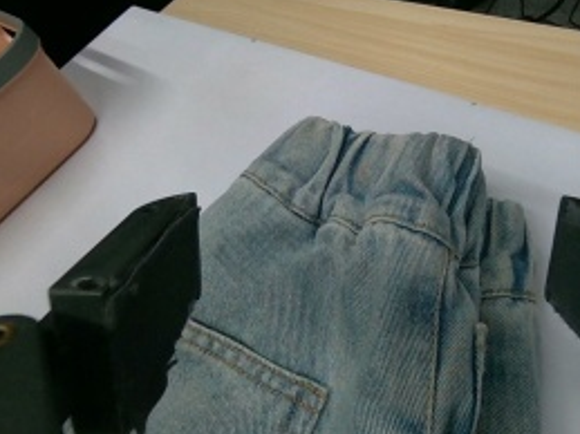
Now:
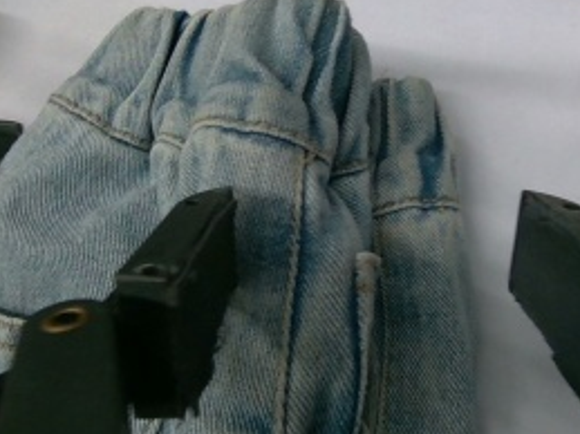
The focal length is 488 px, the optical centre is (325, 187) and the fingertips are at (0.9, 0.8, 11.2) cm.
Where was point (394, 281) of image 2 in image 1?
[488, 347]
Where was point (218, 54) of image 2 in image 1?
[385, 169]
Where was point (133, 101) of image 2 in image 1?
[310, 188]
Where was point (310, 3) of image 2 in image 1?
[457, 148]
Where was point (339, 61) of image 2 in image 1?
[471, 190]
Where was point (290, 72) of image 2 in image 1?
[440, 194]
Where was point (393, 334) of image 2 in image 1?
[486, 385]
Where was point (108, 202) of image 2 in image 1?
[284, 257]
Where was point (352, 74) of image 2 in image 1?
[475, 198]
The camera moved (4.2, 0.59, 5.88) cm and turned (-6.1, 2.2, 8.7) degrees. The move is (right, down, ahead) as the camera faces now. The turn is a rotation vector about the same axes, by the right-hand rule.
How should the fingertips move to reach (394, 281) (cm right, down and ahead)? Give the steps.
In image 1: (488, 347)
Lens distortion: small
Corrected for the turn = (488, 347) rotated by (6.1, -2.2, -8.7) degrees = (481, 266)
Disparity in x = 481 - 394 = 87 px
Pixels from centre = 481 - 325 = 156 px
Depth = (focal length · move right - pixels from centre · move ahead) / disparity = (488 · 4.2 - 156 · 5.88) / 87 = (2049.6 - 917.28) / 87 = 1132.32 / 87 = 13.0 cm
Right of the camera = (x - centre x) · depth / focal length = (394 - 325) · 13.0 / 488 = 1.8 cm
Down from the camera = (y - centre y) · depth / focal length = (281 - 187) · 13.0 / 488 = 2.5 cm
Offset = (right, down, depth) - fingertips = (1.8, 2.5, 13.0) - (0.9, 0.8, 11.2) = (0.9, 1.7, 1.8) cm
Between the fingers? no
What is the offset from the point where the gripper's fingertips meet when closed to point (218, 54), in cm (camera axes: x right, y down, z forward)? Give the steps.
In image 1: (385, 169)
Lens distortion: small
Corrected for the turn = (385, 169) rotated by (6.1, -2.2, -8.7) degrees = (359, 109)
Disparity in x = 359 - 218 = 141 px
Pixels from centre = 359 - 325 = 34 px
Depth = (focal length · move right - pixels from centre · move ahead) / disparity = (488 · 4.2 - 34 · 5.88) / 141 = (2049.6 - 199.92) / 141 = 1849.68 / 141 = 13.1 cm
Right of the camera = (x - centre x) · depth / focal length = (218 - 325) · 13.1 / 488 = -2.9 cm
Down from the camera = (y - centre y) · depth / focal length = (54 - 187) · 13.1 / 488 = -3.6 cm
Offset = (right, down, depth) - fingertips = (-2.9, -3.6, 13.1) - (0.9, 0.8, 11.2) = (-3.8, -4.4, 1.9) cm
Between the fingers? no
